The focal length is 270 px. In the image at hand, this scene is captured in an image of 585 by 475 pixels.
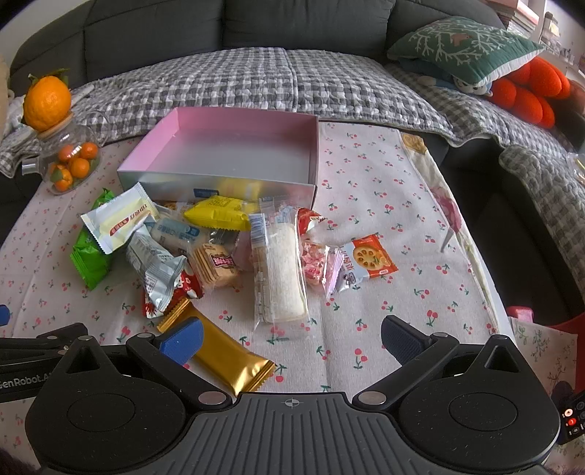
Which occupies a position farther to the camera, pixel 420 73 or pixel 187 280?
pixel 420 73

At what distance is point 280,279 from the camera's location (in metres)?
0.23

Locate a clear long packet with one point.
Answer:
[279, 270]

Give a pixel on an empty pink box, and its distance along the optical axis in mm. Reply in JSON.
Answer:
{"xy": [234, 145], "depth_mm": 412}

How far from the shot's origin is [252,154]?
15.74 inches

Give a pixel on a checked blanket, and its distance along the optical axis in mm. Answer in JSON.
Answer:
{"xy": [292, 84], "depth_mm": 453}

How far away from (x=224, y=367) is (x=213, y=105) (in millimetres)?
441

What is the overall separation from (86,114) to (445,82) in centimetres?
92.6

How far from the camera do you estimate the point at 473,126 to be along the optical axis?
447 mm

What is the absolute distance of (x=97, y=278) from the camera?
0.25 m

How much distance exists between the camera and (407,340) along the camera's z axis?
0.10 meters

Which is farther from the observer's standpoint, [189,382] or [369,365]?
[369,365]

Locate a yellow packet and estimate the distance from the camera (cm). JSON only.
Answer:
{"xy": [219, 217], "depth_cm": 24.3}

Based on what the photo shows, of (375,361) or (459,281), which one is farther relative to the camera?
(459,281)

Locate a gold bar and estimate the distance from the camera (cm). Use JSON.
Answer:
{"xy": [223, 350], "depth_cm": 20.9}

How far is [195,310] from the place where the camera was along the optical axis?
0.766 feet

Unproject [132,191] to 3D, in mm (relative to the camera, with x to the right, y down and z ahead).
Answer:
(-190, -72, 278)

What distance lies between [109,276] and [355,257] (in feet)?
0.92

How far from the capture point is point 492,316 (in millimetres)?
238

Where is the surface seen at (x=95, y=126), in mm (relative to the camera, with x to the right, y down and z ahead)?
(-413, -263, 414)

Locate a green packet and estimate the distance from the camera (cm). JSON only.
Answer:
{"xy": [89, 255], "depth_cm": 23.2}

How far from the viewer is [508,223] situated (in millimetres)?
466

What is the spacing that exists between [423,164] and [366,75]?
31.8 centimetres
